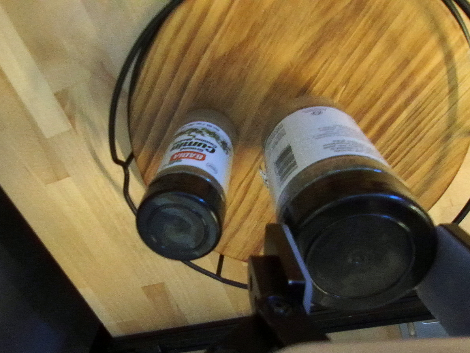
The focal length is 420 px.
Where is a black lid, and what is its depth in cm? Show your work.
Pixel: (180, 214)
Edges: (175, 259), (183, 172)
Size in the image = √((183 − 175)² + (259 − 172)²) = 87 px
True size ≈ 4.5 cm
Depth = focal length × true size ÷ size in the image = 420 × 4.5 ÷ 87 = 21.7 cm
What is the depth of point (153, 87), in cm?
27.9
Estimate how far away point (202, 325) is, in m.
0.45
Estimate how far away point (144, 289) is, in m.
0.43
